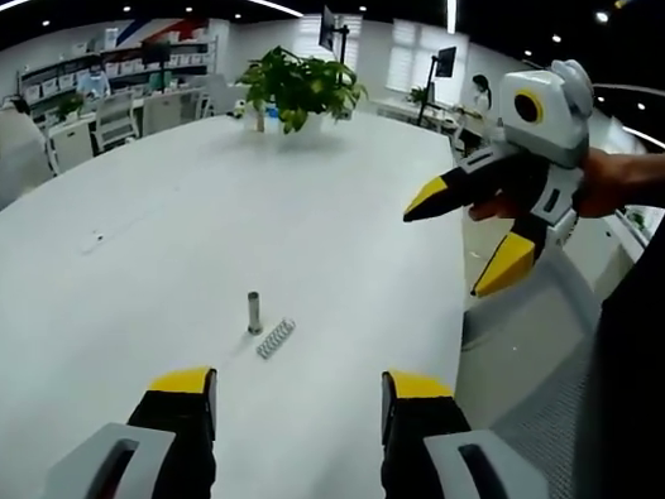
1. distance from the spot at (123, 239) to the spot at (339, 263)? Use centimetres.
The distance of the spot at (123, 239) from the spot at (339, 263) is about 36.9cm.
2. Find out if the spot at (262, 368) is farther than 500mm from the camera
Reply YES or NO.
NO
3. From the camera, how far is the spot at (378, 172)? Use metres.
The distance between the lens and the spot at (378, 172) is 0.739m.
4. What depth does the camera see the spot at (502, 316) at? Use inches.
From the lens, the spot at (502, 316) is about 11.6in away.
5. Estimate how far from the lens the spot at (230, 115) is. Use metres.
Seen from the camera, the spot at (230, 115) lies at a depth of 1.224m.
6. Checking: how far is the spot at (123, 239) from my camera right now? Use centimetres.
Seen from the camera, the spot at (123, 239) lies at a depth of 35.4cm.
